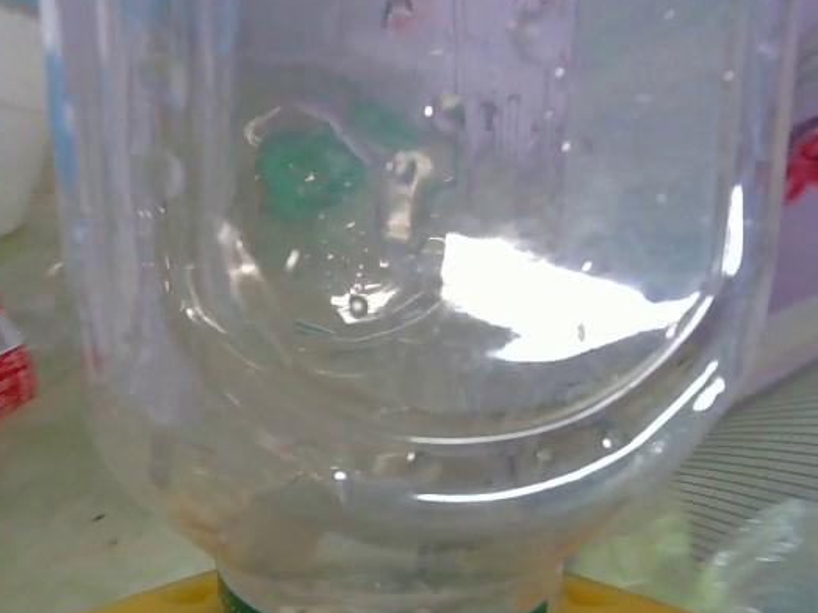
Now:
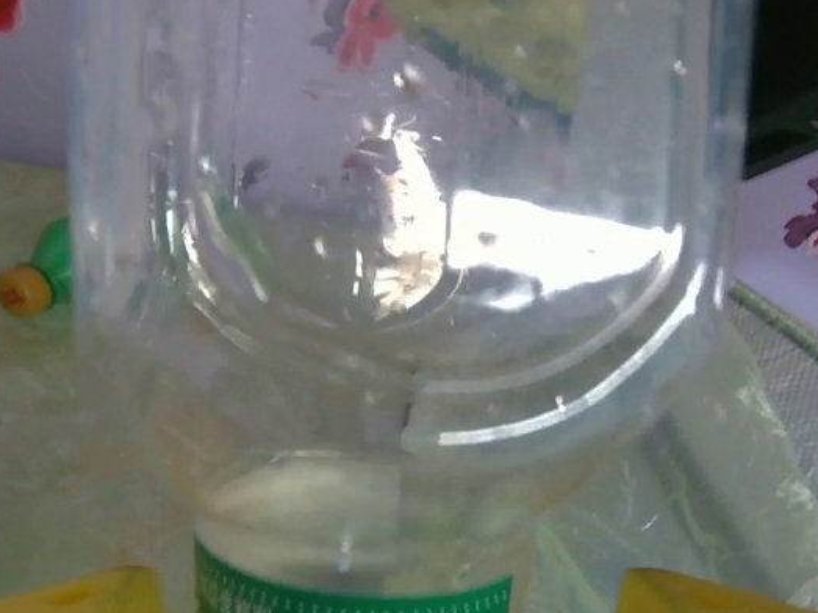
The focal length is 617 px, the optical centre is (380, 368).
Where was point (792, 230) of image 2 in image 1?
out of view
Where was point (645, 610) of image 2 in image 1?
on the gripper
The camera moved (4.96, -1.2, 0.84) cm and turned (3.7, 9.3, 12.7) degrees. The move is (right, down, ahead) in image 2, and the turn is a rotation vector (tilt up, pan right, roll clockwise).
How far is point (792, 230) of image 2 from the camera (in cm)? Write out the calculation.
Same point in image 1: out of view, so can't triangulate
Estimated depth ≈ 60.3 cm
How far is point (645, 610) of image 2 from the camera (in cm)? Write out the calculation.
Same point in image 1: it moves with the camera, so can't triangulate
Estimated depth ≈ 8.3 cm
